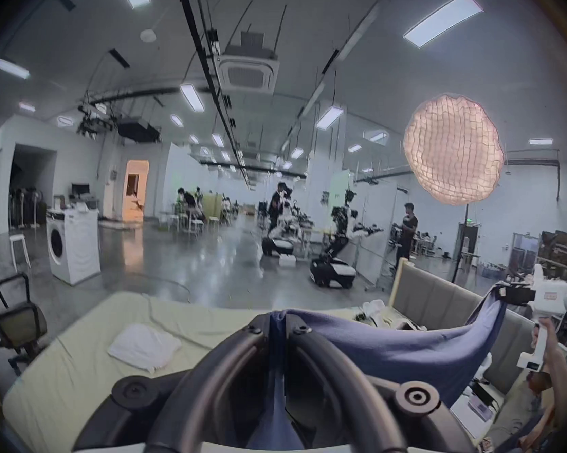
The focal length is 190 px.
> How much further from the camera does point (285,288) appear to be than point (240,295)? Answer in a sentence.
The gap is 0.42 m.
> If I'm looking through this camera, how far away is point (176,338)? Tell me briefly.
Approximately 0.66 m.
> What depth would a depth sensor at the camera report for point (166,255)? Tell me briefly.
3.16 m from the camera.
> what depth is point (157,262) at
Answer in a sentence.
It's roughly 2.73 m from the lens.
